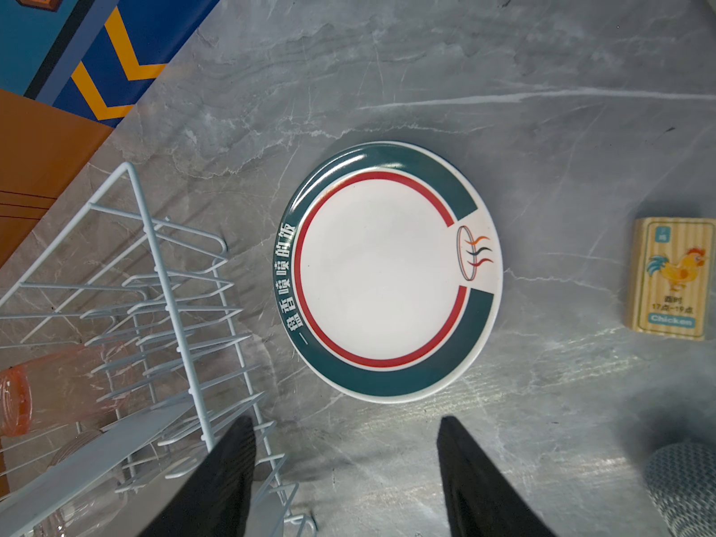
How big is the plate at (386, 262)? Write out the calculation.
Actual size ≈ 17.7 cm
Edges: (274, 292), (501, 252)
Size in the image = √((501 - 274)² + (292 - 252)²) = 230 px
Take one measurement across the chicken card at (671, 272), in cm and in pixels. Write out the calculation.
Actual size ≈ 5.9 cm
Edges: (665, 335), (677, 218)
Size in the image = √((677 - 665)² + (335 - 218)²) = 118 px
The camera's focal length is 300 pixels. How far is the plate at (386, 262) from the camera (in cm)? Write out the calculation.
Distance = focal length × actual size / size in the image = 300 × 17.7 / 230 = 23.1 cm
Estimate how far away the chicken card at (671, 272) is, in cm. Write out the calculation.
Distance = focal length × actual size / size in the image = 300 × 5.9 / 118 = 15.0 cm
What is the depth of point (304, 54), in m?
0.278
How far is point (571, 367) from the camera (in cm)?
19.1
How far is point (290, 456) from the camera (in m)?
0.288
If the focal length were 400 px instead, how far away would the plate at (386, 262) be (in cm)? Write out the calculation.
Distance = focal length × actual size / size in the image = 400 × 17.7 / 230 = 30.8 cm
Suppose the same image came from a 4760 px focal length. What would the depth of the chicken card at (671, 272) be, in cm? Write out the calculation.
Distance = focal length × actual size / size in the image = 4760 × 5.9 / 118 = 238.0 cm
